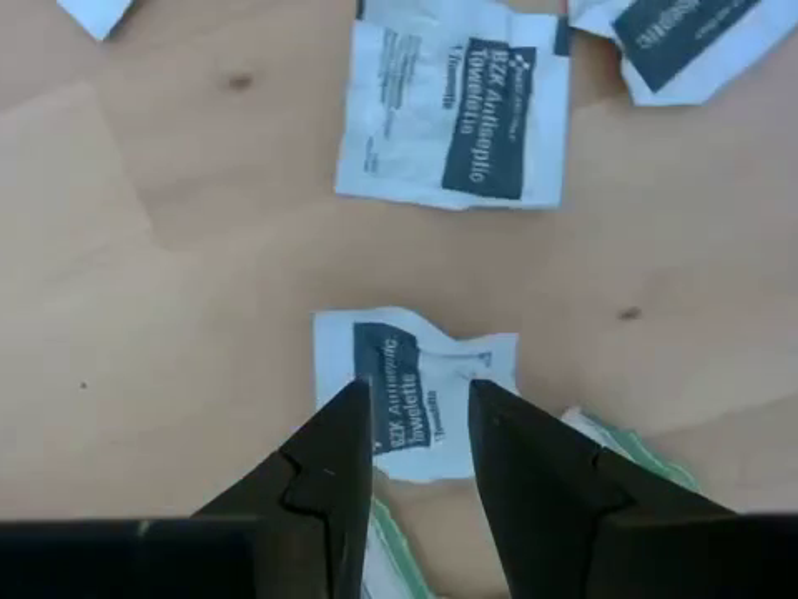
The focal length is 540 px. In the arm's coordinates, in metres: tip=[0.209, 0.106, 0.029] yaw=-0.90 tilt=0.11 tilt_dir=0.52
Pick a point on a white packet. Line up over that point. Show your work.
White packet: pixel (379, 346)
Where the gripper would land: (403, 345)
Error right in the image ≈ -0.006 m
Error up in the image ≈ -0.001 m
Image right, in the arm's axes = (cos(yaw), sin(yaw)) = (cos(-0.90), sin(-0.90)) = (0.622, -0.783)
Image up, in the arm's axes = (-sin(yaw), cos(yaw)) = (0.783, 0.622)
Move = error right · image right + error up · image up = -0.006 · (0.622, -0.783) + (-0.001) · (0.783, 0.622) = (-0.005, 0.004) m
New position = tip + move = (0.209, 0.106) + (-0.005, 0.004) = (0.204, 0.110) m
Distance to move = √((-0.005)² + 0.004²) = 0.006 m
Lined up before moving (within 0.02 m)? 0.006 < 0.02, so yes
